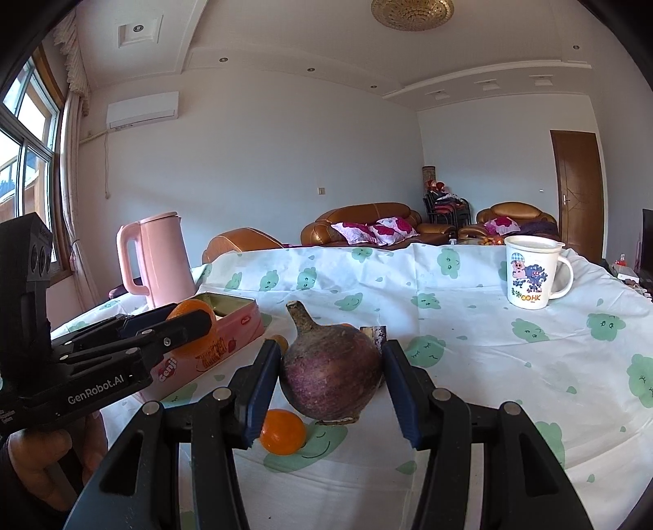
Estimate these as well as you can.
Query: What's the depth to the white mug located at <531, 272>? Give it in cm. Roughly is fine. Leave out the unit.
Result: 27
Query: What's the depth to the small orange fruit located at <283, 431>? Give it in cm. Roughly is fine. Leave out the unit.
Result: 14
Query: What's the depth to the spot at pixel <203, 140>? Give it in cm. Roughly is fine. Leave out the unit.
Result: 210
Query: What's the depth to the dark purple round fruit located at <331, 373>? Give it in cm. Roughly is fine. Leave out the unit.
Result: 10
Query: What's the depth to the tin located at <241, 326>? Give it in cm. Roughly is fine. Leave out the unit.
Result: 30
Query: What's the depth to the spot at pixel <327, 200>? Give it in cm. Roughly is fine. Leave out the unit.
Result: 314
